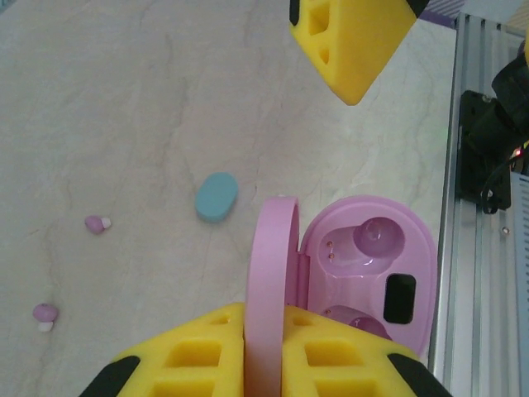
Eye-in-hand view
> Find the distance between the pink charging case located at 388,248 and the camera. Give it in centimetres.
That's 9.7 centimetres.
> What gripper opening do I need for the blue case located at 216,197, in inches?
I'd estimate 1.7 inches.
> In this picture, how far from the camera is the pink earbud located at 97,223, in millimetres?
About 355 millimetres from the camera.
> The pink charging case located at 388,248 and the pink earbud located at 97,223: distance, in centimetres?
Approximately 33.7 centimetres.
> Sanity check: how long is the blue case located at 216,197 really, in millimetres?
Somewhere around 61 millimetres.
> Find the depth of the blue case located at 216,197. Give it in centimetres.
Around 36.9 centimetres.
